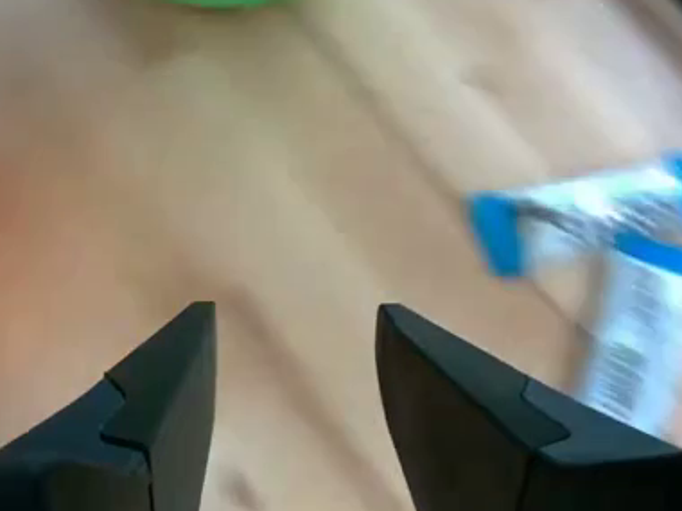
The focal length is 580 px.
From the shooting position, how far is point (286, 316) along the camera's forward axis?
23.8 centimetres

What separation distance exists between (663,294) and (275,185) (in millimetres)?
158

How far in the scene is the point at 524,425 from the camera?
67mm

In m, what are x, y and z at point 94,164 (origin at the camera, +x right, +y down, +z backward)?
(-0.105, -0.039, -0.237)

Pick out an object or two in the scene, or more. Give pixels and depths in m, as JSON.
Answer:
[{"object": "blue-and-white candy", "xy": [618, 259], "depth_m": 0.253}]

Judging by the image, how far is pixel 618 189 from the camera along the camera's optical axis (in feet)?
0.830

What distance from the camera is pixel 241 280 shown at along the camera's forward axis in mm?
238

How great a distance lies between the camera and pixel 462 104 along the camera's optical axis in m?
0.260

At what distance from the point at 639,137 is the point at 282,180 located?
15.3 centimetres

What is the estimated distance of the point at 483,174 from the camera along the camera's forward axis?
256 mm

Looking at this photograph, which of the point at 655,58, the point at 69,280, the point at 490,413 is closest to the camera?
the point at 490,413

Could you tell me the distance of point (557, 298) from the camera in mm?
252

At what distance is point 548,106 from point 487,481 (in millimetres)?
225

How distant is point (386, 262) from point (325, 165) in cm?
4.8

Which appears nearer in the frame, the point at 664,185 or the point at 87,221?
the point at 87,221

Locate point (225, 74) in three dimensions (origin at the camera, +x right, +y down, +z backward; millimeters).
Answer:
(-51, -79, -250)

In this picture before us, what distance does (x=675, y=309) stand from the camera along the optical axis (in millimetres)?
246

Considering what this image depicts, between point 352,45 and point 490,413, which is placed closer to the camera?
point 490,413
